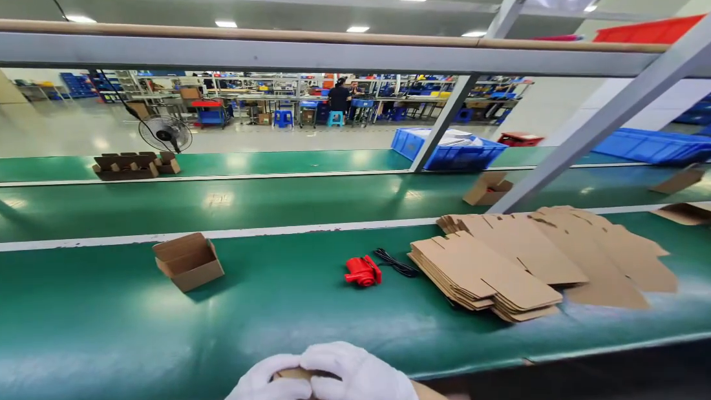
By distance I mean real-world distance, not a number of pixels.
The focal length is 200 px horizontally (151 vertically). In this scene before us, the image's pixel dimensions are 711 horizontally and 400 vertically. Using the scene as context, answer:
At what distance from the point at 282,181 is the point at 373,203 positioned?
0.443 metres

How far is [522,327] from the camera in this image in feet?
1.735

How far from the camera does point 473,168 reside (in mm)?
1399

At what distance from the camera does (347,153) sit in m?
6.448

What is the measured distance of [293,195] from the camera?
3.088 feet

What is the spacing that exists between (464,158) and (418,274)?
98.3cm

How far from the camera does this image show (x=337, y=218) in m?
0.978

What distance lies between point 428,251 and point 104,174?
1257 millimetres

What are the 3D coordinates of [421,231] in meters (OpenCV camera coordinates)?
(0.184, 0.124, 0.715)

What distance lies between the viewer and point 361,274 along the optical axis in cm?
47.3

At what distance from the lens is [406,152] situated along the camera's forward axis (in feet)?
4.523

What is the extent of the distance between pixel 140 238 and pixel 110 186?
0.544 metres

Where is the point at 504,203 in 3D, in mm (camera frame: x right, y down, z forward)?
(453, 13, 849)

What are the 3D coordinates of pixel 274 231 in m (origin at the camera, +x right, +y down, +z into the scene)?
(-0.240, 0.126, 0.580)

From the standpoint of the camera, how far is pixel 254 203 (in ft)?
3.015

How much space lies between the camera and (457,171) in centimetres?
138.0

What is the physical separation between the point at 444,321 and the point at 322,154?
5019 millimetres

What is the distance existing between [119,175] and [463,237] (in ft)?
4.215
